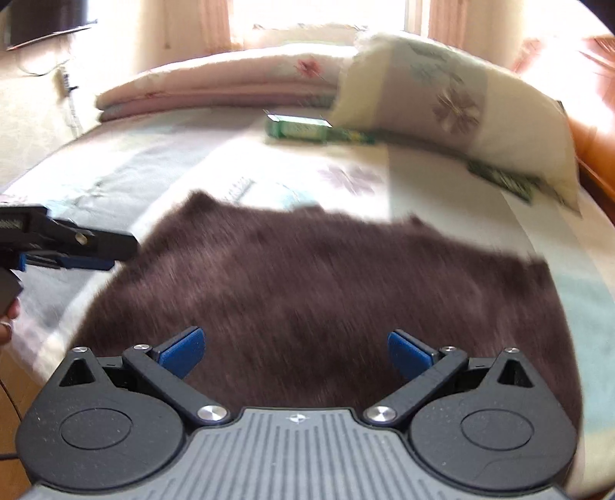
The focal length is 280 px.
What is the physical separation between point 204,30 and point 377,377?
298.4 cm

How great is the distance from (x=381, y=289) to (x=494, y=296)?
0.374ft

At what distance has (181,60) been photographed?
6.680 ft

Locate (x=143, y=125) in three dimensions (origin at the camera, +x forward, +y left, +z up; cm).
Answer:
(79.6, 52.9, 47.1)

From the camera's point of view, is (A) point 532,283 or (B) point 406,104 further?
(B) point 406,104

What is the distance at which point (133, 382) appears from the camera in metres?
0.074

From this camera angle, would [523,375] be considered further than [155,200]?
No

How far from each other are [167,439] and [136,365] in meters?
0.035

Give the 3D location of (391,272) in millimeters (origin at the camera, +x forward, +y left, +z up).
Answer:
(233, -80, -9)

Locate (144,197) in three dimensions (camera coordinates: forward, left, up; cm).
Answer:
(41.8, 25.3, 10.8)

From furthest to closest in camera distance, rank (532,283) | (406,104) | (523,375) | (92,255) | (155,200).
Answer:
(406,104)
(155,200)
(532,283)
(92,255)
(523,375)

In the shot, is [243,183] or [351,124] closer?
[243,183]

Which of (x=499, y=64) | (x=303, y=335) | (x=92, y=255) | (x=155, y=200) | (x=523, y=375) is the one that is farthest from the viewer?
(x=499, y=64)

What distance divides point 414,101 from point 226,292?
56.7cm

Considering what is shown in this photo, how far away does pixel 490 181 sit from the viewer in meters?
0.481

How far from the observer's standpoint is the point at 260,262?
249 mm

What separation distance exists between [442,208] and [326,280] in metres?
0.278

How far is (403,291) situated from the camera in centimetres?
21.8

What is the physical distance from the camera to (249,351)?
0.186m

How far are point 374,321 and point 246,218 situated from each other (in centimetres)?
17.4

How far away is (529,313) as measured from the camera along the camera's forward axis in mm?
198

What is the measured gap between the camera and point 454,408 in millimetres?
53

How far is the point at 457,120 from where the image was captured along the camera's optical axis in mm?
493
